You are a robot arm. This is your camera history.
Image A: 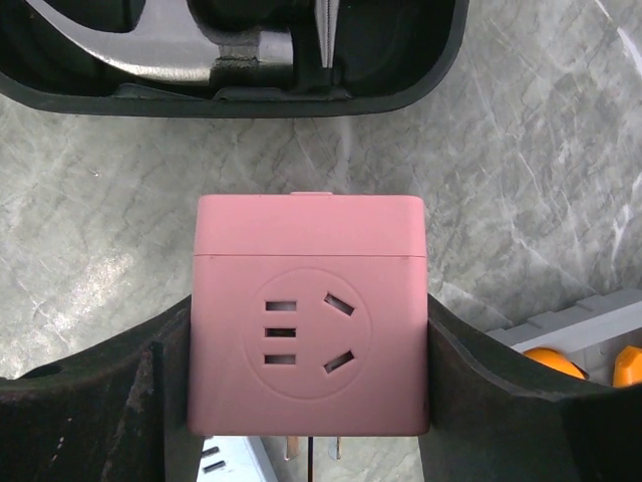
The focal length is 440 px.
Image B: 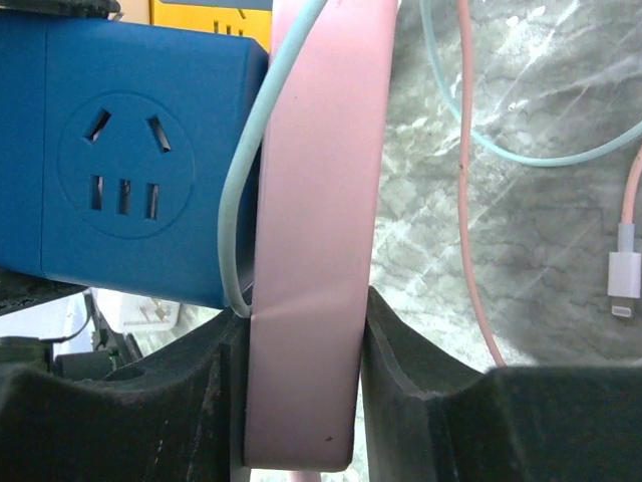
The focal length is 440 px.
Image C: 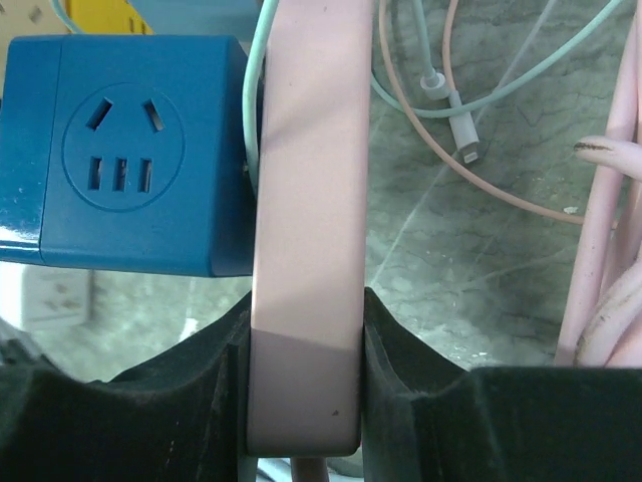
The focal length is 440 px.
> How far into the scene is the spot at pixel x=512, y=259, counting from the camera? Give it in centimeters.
16.3
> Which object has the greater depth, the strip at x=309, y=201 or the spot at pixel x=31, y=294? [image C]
spot at pixel x=31, y=294
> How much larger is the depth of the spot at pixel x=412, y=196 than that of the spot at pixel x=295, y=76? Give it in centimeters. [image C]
8.1
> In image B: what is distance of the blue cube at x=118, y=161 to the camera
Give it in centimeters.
9.4
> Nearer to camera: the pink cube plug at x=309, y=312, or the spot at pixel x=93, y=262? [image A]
pink cube plug at x=309, y=312
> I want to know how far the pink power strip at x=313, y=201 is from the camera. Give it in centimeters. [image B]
9.8
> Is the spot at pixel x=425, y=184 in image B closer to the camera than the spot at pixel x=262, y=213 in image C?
Nope.
